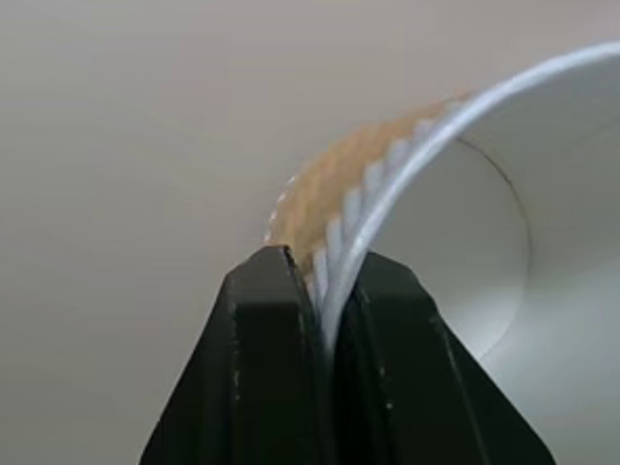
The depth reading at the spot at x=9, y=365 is 169 mm.
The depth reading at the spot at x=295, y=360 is 69 mm.
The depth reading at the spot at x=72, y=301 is 171 mm.
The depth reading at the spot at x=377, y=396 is 68 mm.
